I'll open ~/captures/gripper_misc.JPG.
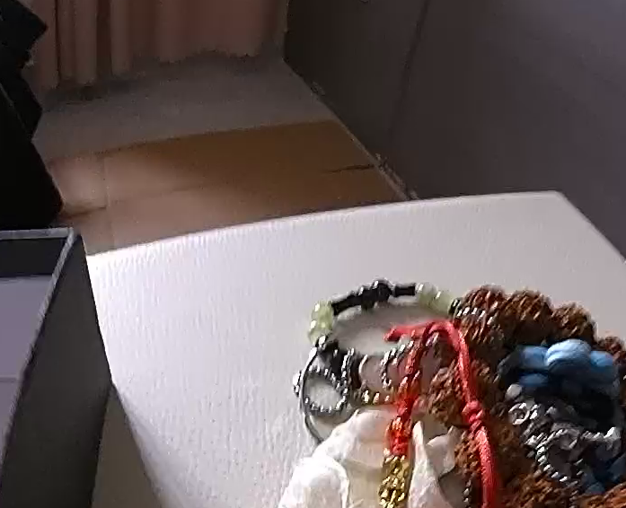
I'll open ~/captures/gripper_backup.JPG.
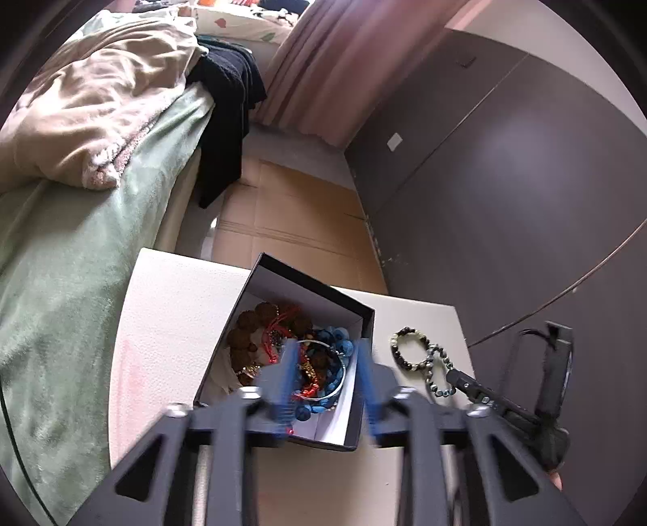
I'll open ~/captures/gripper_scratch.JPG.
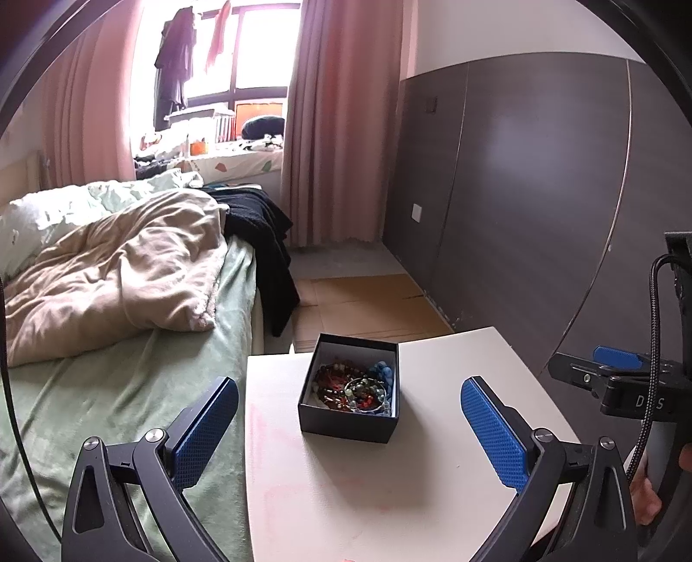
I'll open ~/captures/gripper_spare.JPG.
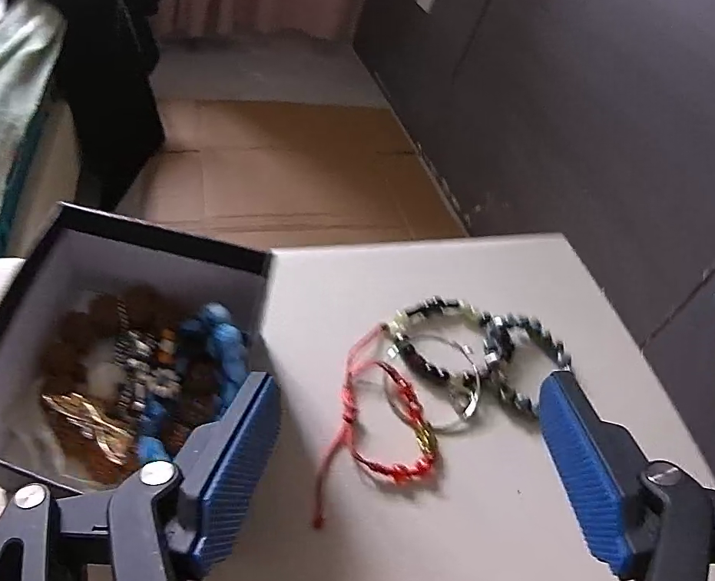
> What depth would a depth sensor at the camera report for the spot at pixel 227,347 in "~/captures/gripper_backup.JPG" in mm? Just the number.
170
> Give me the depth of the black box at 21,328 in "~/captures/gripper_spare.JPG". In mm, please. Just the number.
159
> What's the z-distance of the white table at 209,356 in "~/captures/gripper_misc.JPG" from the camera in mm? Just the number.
181
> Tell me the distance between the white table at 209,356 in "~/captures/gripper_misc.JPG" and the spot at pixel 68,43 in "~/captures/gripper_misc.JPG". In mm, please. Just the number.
1420
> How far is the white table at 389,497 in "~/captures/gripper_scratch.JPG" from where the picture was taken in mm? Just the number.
223
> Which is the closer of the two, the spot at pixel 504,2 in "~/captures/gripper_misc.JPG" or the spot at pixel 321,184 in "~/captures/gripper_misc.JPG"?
spot at pixel 504,2 in "~/captures/gripper_misc.JPG"
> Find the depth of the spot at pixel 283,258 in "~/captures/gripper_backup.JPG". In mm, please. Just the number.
863
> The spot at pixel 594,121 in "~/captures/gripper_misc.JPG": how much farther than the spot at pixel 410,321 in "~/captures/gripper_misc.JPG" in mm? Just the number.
454
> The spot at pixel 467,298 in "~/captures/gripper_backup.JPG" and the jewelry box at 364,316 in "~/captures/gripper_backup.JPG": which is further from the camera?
spot at pixel 467,298 in "~/captures/gripper_backup.JPG"
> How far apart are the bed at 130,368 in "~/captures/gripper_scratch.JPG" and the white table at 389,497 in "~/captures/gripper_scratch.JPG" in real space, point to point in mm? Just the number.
411
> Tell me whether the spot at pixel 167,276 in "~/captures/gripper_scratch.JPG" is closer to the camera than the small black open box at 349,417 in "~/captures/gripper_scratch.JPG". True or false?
False.
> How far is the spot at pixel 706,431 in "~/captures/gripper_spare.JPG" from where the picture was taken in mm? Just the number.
529
